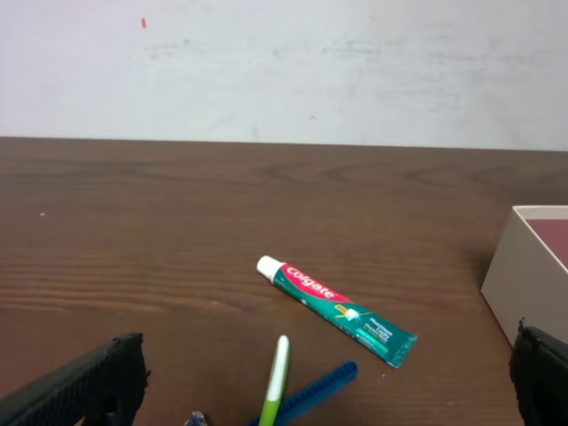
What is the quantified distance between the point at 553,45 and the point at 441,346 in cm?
48.6

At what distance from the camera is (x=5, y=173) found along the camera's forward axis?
0.521 metres

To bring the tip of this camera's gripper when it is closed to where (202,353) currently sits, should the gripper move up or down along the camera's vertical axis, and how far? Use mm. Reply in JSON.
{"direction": "down", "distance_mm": 69}

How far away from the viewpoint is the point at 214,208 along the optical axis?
0.451m

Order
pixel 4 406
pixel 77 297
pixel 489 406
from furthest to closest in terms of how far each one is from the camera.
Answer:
pixel 77 297
pixel 489 406
pixel 4 406

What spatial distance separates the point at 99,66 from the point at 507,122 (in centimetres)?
60.8

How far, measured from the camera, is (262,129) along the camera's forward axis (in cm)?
59.7

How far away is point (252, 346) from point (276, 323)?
27 mm

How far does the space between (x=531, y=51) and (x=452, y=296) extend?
41.4 centimetres

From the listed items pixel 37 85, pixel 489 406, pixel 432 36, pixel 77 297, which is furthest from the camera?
pixel 37 85

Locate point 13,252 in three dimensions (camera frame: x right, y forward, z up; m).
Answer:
(-0.256, 0.388, -0.038)

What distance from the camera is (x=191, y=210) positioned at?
449 millimetres

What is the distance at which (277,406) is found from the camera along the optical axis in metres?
0.231

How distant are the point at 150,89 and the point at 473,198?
1.546 feet

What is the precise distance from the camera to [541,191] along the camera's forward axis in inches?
19.05

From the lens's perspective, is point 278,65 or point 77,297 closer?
point 77,297

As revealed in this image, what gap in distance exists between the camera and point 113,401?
0.089 meters

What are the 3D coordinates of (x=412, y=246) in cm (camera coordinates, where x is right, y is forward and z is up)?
(13.4, 38.9, -3.5)

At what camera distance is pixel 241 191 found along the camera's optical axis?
48.5 centimetres

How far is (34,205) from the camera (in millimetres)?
459

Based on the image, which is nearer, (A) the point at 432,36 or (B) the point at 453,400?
(B) the point at 453,400

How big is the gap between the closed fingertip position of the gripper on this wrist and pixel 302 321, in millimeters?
220

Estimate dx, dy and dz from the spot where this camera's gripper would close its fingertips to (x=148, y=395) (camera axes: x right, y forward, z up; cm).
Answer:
(-9.7, 16.5, -8.6)

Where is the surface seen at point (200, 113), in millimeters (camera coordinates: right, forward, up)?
(-123, 587, 149)

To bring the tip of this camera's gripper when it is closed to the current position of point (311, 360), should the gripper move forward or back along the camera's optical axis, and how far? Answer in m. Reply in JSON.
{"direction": "forward", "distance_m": 0.183}

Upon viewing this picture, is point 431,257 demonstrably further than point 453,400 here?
Yes
